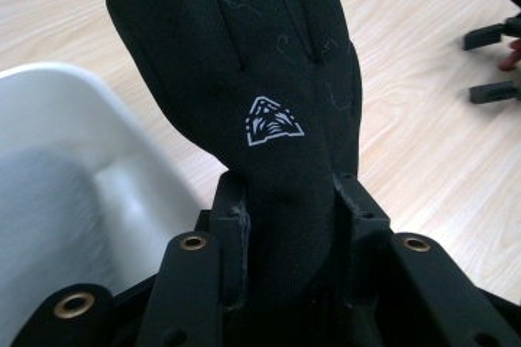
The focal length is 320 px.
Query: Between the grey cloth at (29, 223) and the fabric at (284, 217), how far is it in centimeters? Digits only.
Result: 22.7
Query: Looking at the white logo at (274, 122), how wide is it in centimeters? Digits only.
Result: 1.4
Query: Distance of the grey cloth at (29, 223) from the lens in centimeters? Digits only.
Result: 22.8
